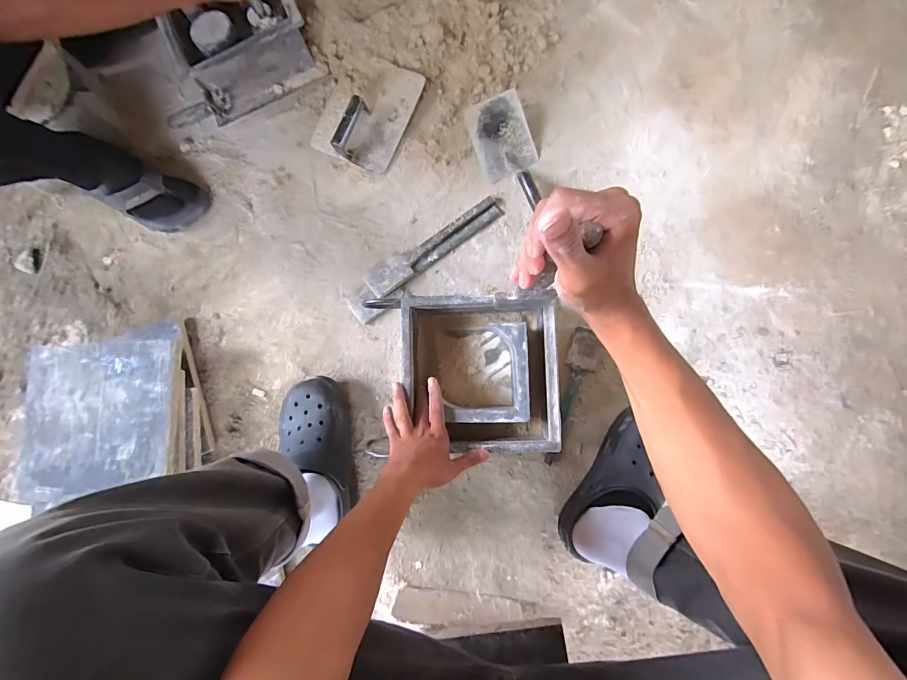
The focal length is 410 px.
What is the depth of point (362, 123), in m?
0.752
